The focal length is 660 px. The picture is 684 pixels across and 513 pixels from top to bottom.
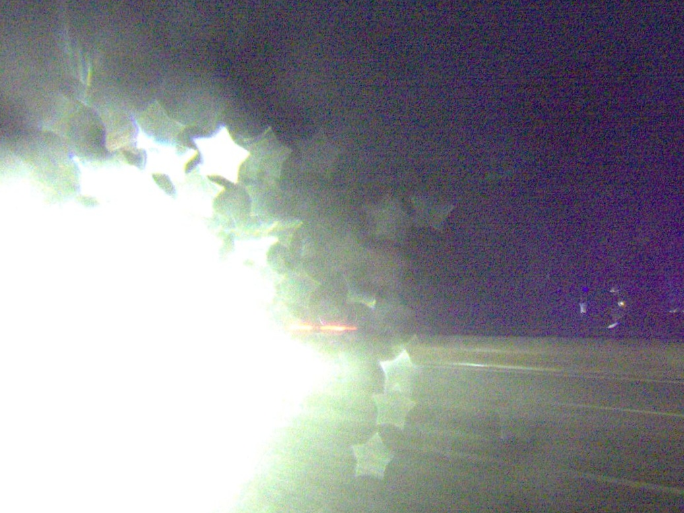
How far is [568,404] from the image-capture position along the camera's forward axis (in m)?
9.60

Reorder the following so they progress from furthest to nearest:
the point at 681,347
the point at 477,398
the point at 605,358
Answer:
the point at 605,358 → the point at 681,347 → the point at 477,398

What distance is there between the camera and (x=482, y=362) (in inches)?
652

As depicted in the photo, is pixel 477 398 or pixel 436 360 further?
pixel 436 360

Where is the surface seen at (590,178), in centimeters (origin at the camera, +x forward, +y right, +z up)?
(7091, 2759, 848)

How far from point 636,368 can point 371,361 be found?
816cm

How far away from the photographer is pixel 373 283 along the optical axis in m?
77.5

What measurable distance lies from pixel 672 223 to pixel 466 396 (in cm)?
7019

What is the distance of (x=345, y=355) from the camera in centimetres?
2054

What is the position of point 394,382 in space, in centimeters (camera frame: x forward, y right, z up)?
(1357, 110, -256)

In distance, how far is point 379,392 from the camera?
12.0 m

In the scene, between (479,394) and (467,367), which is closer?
(479,394)

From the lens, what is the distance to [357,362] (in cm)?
1950

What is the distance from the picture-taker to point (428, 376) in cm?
1493

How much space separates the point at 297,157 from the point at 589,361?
13524 mm

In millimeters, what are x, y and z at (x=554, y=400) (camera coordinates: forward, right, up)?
(10103, 3400, -2240)

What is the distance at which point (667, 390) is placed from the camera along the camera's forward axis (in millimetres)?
10449

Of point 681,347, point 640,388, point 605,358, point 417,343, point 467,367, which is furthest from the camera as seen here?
point 417,343

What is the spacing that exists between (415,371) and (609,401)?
6.81 metres

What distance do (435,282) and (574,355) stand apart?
190 ft

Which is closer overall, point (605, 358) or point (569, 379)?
point (569, 379)

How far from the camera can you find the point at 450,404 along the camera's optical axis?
33.2ft

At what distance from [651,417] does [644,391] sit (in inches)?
102
